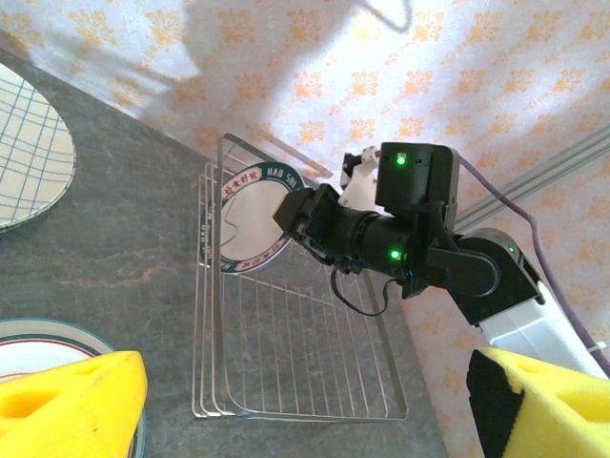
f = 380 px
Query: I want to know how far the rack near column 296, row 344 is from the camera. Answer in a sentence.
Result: It's roughly 23.7 inches from the lens.
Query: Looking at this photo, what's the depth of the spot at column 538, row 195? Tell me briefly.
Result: Around 33.5 inches.
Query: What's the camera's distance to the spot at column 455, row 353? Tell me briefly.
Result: 34.0 inches.
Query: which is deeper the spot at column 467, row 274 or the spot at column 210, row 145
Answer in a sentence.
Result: The spot at column 210, row 145 is farther.
